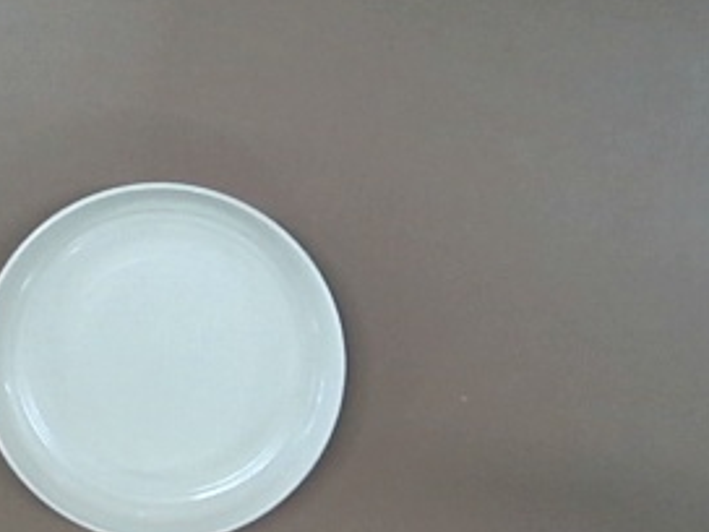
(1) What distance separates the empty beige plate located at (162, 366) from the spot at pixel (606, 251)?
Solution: 0.254 m
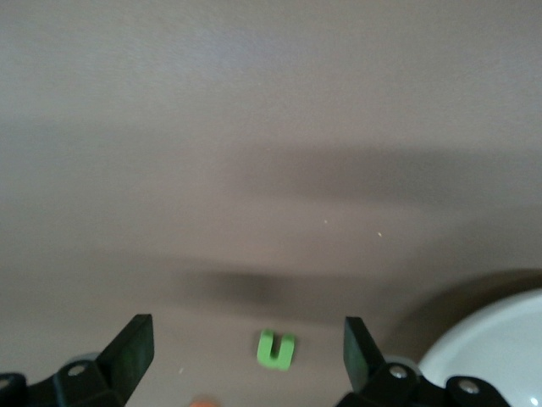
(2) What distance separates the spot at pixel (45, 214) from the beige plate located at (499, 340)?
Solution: 0.300 m
